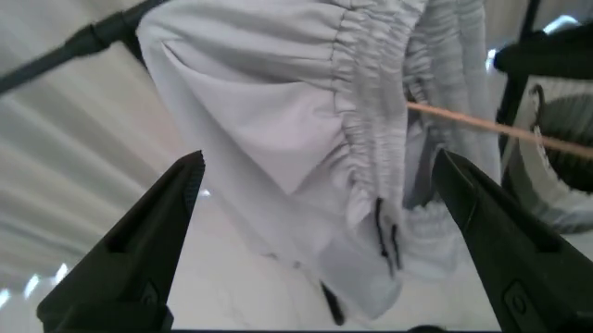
What distance separates point [207, 320] from the camera? [feet]
4.3
Point [50, 261] closer than point [250, 309]? True or false?
False
what is distance of point [61, 218] to the camera
[feet]
4.8
In this picture, how far from the camera is point [119, 95]? [feet]
3.9
Estimate the camera's range to point [229, 249]. [feet]
4.8
In this picture, how far from the camera is point [578, 164]? [feet]
3.6
